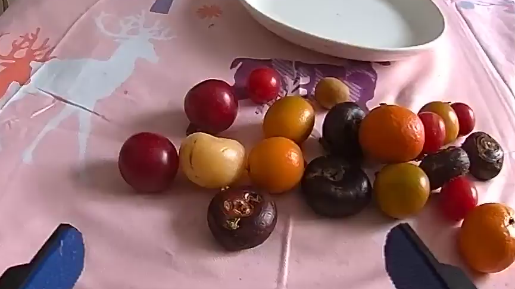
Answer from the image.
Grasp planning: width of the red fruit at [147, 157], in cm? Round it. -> 4 cm
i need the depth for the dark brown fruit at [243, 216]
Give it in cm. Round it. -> 20 cm
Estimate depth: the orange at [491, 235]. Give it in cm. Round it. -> 17 cm
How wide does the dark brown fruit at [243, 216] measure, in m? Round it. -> 0.04 m
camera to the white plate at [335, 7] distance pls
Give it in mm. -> 424 mm
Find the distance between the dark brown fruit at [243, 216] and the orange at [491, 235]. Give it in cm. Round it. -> 15 cm
